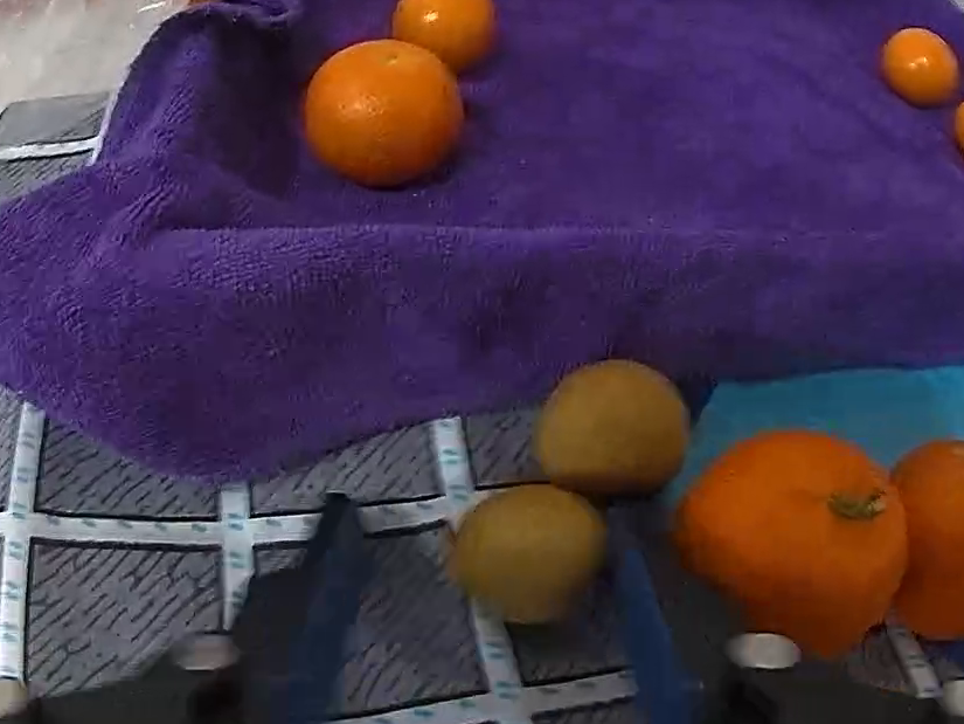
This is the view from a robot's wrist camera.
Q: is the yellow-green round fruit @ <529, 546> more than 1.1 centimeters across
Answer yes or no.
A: Yes
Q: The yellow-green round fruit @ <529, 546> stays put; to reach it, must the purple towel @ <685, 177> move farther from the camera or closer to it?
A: Closer
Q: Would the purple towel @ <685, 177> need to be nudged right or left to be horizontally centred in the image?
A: Left
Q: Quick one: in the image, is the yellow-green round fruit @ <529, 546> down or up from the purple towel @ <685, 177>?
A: Down
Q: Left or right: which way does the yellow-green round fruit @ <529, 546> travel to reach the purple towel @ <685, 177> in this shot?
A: Right
